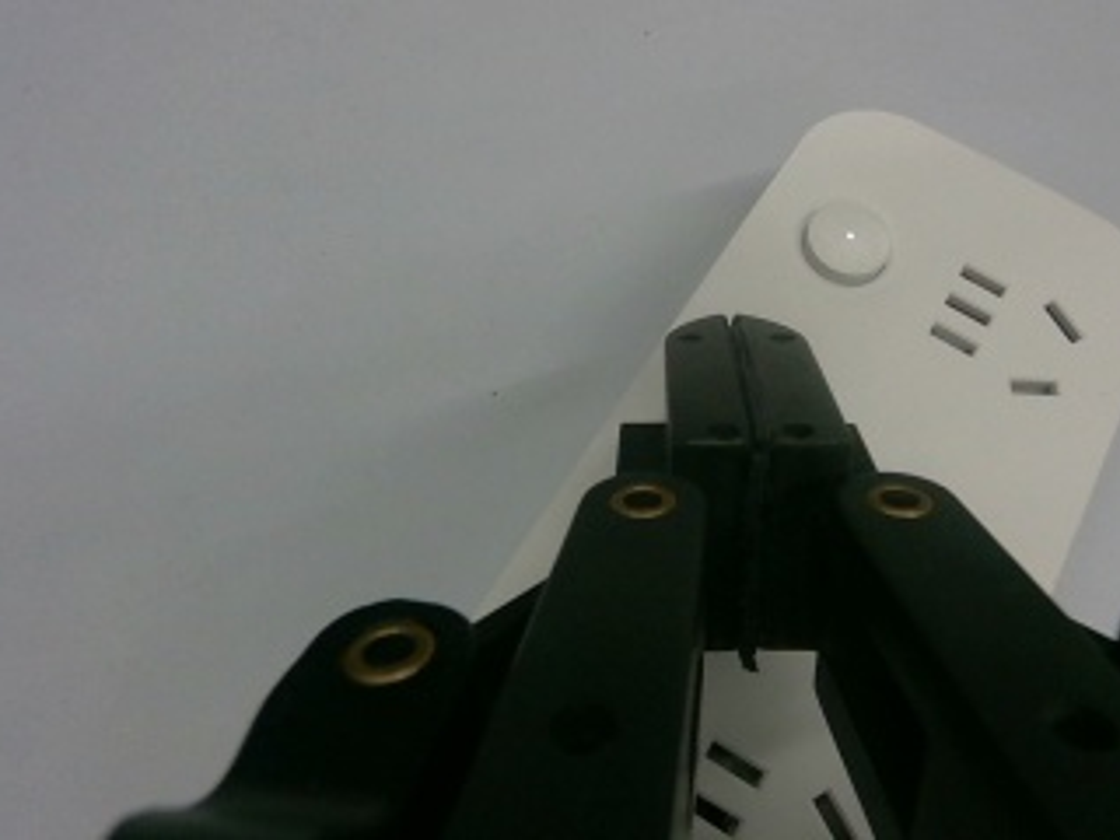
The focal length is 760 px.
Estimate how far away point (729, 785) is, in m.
0.095
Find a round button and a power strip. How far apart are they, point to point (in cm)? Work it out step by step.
Round button: pixel (848, 239), depth ~ 12.5 cm
Power strip: pixel (960, 288), depth ~ 12.5 cm
Gap across the image ~ 2.0 cm
Depth gap = 12.5 - 12.5 = 0.0 cm
Straight-line distance = sqrt(gap across the image**2 + depth gap**2) = sqrt(2.0**2 + 0.0**2) = 2.0 cm
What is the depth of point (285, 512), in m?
0.133
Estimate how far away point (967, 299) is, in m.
0.124
